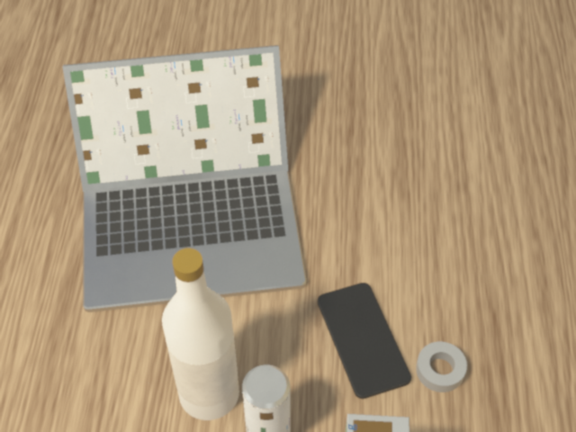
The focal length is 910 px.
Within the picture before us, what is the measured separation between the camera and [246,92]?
1.287 metres

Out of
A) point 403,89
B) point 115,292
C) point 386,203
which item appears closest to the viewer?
point 115,292

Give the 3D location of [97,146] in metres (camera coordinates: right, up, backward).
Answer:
(-0.272, 0.100, -1.292)

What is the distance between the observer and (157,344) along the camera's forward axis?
3.871ft

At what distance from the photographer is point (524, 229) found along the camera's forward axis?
1.288m

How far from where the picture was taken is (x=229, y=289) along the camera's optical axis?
121.5cm

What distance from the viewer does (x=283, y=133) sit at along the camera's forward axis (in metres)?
1.316

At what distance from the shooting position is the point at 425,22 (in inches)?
60.69

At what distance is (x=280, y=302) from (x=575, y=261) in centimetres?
41.4

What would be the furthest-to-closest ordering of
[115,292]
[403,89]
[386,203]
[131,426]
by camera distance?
[403,89], [386,203], [115,292], [131,426]

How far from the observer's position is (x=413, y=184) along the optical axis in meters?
1.335

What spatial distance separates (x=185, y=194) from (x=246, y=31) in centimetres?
36.5

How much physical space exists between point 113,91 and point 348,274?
41.5cm

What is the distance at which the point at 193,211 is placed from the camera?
4.232ft

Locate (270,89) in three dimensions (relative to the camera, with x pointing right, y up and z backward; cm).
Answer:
(-2.5, 18.0, -129.0)

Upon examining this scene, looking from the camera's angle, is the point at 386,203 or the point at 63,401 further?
the point at 386,203

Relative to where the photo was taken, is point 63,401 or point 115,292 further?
point 115,292

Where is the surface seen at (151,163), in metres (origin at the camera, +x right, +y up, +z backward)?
(-0.197, 0.076, -1.309)

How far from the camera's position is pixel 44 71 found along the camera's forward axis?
147.4 centimetres

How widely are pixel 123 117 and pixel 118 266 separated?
0.214 m

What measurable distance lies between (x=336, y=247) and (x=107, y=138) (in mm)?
360

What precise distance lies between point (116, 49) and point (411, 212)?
1.882ft

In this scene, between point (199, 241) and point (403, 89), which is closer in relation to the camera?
point (199, 241)
